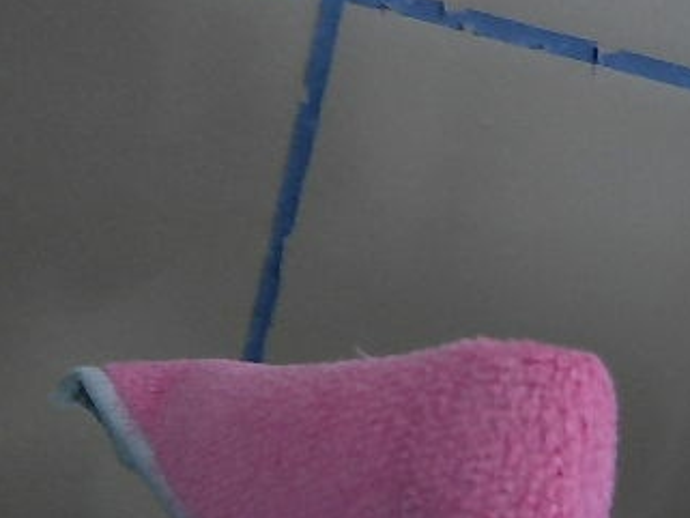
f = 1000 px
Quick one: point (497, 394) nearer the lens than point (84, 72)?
Yes.
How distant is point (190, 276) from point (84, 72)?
9cm.
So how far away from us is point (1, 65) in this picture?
35cm.
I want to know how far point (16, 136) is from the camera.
36cm.
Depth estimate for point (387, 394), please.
18cm.
